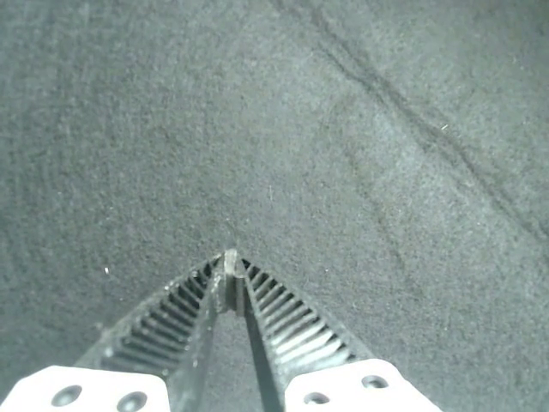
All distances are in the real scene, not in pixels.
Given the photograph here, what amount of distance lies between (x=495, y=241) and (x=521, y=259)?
0.014 meters

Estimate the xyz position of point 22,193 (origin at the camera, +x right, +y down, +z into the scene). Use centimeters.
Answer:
(-8.3, -0.2, 13.3)

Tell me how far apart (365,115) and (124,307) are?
0.386ft

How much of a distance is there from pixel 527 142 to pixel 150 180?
0.536 ft

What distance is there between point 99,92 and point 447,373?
168 mm

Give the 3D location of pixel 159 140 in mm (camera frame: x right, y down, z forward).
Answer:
(-40, -22, 144)

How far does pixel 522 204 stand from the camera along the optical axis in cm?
16.9

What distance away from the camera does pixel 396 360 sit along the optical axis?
14.7cm

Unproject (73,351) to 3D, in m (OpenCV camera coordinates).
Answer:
(-0.063, 0.050, 0.128)

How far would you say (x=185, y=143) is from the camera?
14.5 cm

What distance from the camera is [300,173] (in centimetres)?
15.2

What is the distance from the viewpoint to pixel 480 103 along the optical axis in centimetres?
17.3

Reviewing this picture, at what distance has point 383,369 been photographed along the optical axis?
0.078m

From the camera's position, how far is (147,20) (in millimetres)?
150

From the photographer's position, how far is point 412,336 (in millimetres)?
150

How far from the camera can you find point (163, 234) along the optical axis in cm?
13.9

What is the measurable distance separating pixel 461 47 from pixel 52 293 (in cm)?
19.3

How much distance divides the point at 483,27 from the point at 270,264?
0.482 feet
